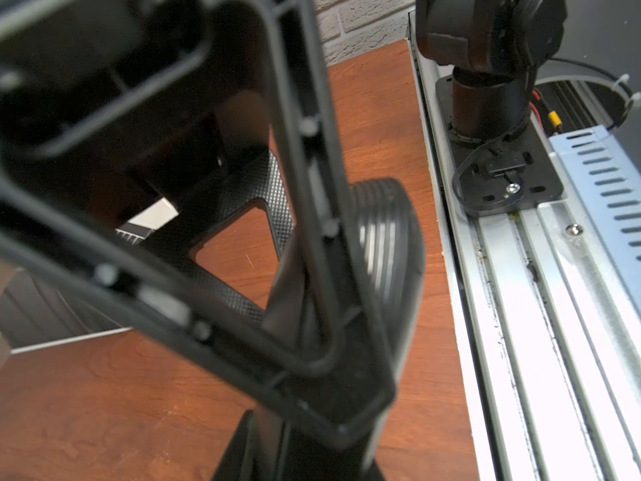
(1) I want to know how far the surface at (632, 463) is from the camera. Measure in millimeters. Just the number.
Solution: 166
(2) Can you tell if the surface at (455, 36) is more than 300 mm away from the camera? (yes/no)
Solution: No.
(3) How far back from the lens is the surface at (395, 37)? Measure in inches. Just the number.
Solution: 20.8
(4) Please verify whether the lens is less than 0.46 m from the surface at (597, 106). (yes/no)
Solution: Yes.
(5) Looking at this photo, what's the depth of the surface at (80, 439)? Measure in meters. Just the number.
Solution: 0.284
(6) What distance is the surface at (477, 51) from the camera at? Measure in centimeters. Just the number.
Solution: 21.8
